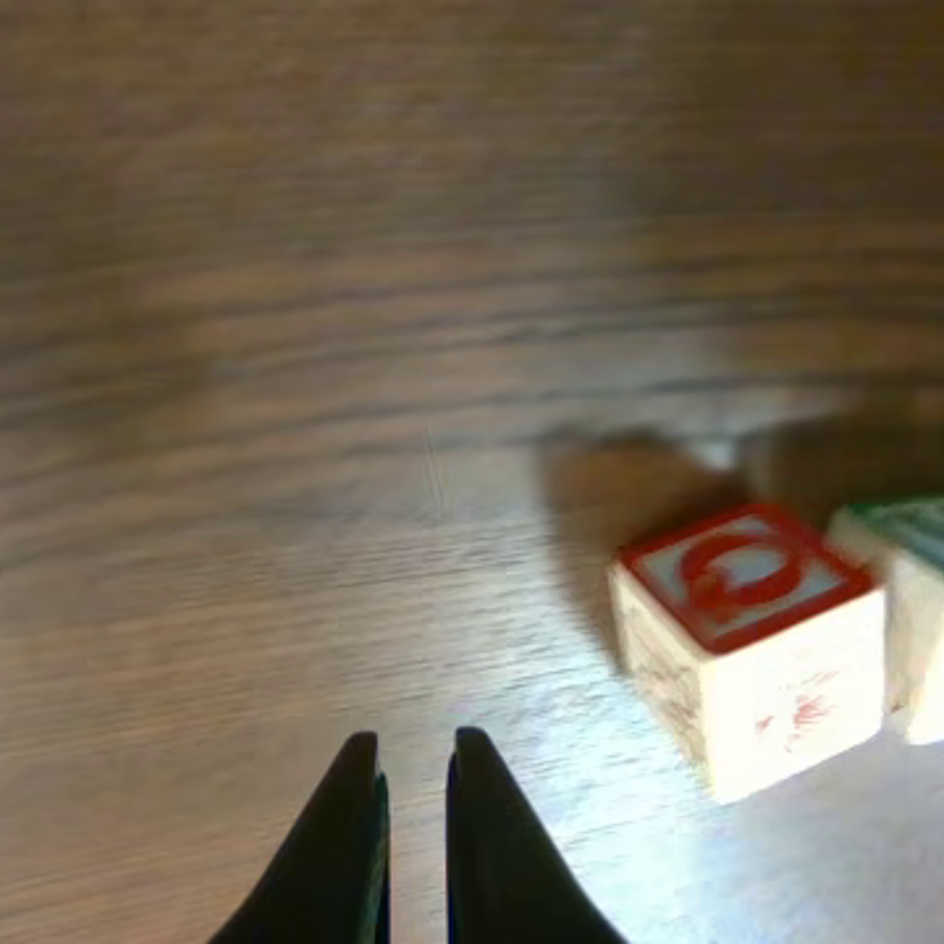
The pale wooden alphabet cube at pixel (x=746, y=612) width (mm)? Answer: Approximately 40mm
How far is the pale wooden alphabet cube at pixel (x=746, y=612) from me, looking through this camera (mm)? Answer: Approximately 125mm
